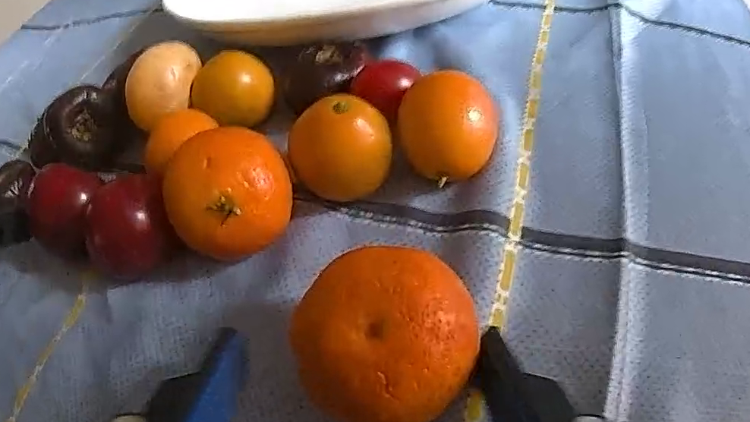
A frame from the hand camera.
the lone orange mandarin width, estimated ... 43 millimeters
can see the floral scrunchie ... no
